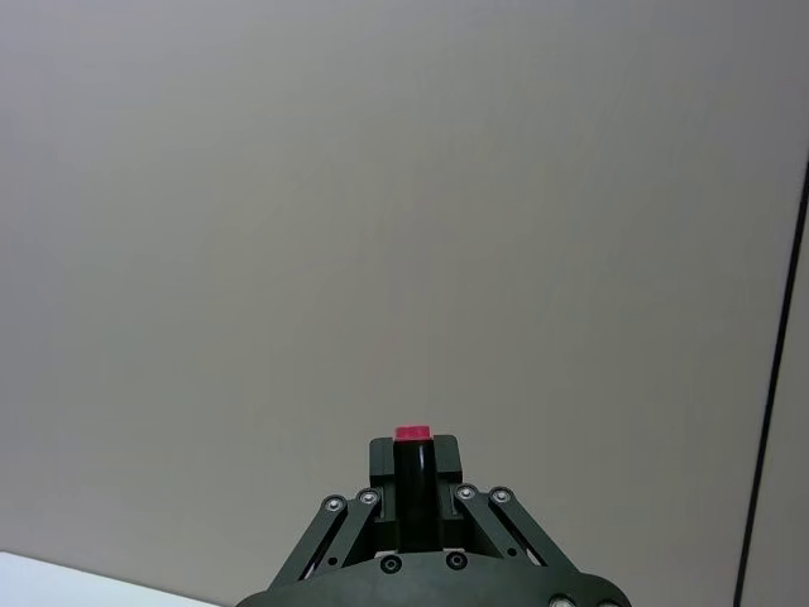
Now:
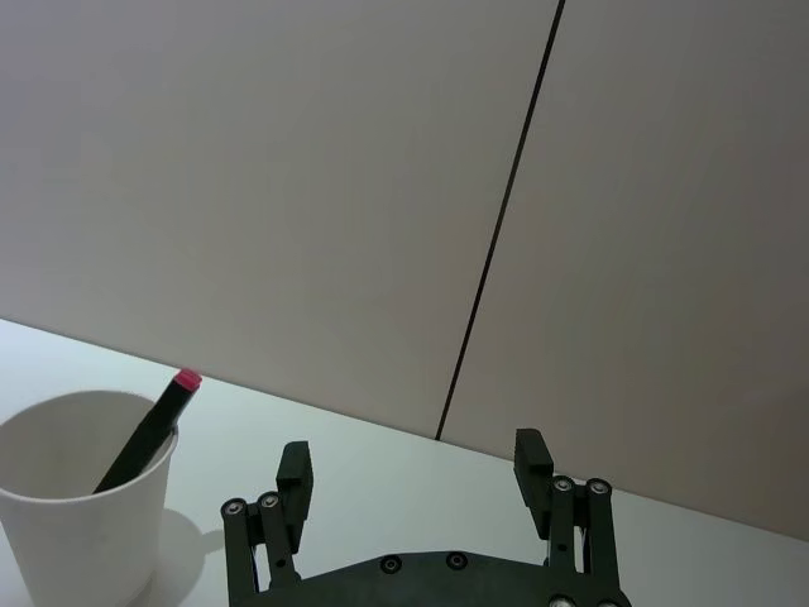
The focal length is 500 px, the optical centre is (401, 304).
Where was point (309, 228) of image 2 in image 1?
[490, 466]
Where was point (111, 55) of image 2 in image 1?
[249, 302]
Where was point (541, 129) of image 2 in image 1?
[804, 322]
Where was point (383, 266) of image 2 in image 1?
[595, 505]
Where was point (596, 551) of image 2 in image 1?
on the gripper
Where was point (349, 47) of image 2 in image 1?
[525, 260]
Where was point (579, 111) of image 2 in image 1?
out of view
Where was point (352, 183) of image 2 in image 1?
[543, 411]
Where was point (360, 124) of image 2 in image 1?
[548, 342]
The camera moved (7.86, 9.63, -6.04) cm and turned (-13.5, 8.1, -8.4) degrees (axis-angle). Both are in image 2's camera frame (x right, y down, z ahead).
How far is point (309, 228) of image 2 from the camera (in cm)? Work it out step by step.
Same point in image 1: (490, 466)
Lens distortion: small
Without the rotation = (490, 466) rotated by (13.5, -8.1, 8.4) degrees = (401, 347)
Parallax in y = 347 − 228 = 119 px
Pixels from centre = 347 − 304 = 43 px
Depth = (focal length × move down − pixels from centre × move ahead) / parallax = (500 × 9.63 − 43 × (-6.04)) / 119 = (4815 − (-259.72)) / 119 = 5074.72 / 119 = 42.6 cm
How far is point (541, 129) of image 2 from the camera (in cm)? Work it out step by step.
Same point in image 1: (804, 322)
Lens distortion: small
Without the rotation = (804, 322) rotated by (13.5, -8.1, 8.4) degrees = (703, 256)
Parallax in x = 703 − 541 = 162 px
Pixels from centre = 703 − 401 = 302 px
Depth = (focal length × move right − pixels from centre × move ahead) / parallax = (500 × 7.86 − 302 × (-6.04)) / 162 = (3930 − (-1824.08)) / 162 = 5754.08 / 162 = 35.5 cm
